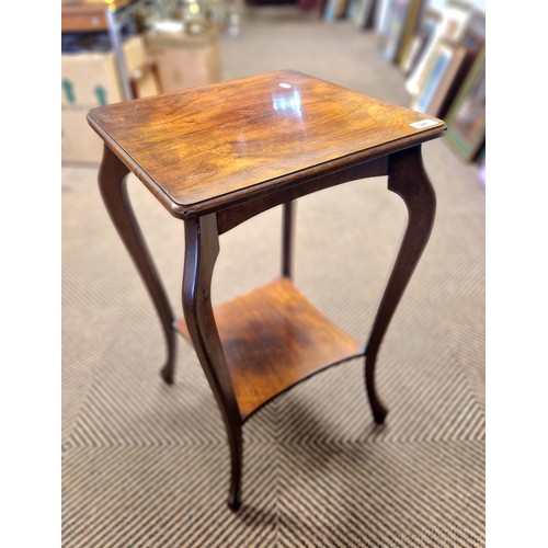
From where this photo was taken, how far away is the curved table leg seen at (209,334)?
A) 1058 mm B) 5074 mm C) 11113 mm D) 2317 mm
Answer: A
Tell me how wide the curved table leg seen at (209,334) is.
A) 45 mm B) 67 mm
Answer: A
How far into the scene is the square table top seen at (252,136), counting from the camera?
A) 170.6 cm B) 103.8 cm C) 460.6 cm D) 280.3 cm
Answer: B
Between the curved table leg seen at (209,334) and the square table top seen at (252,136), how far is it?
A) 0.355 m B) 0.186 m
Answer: A
